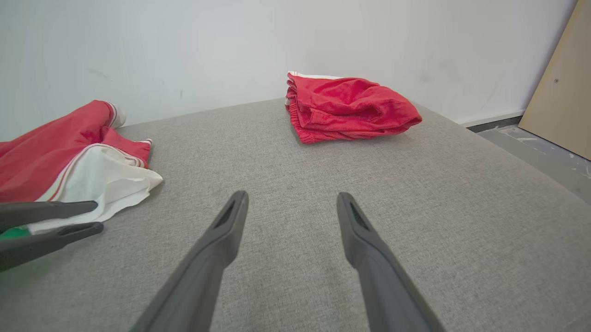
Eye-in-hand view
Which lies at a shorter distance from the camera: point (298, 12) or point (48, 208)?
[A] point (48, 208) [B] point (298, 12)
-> A
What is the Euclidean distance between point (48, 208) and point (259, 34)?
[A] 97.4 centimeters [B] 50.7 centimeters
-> B
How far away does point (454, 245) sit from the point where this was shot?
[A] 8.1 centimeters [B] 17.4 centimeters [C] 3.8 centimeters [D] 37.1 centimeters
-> B
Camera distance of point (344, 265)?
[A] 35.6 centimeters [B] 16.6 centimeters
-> B
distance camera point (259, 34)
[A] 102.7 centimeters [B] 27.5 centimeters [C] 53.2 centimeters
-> C
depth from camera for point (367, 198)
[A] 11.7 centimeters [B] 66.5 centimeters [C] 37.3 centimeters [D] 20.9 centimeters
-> D
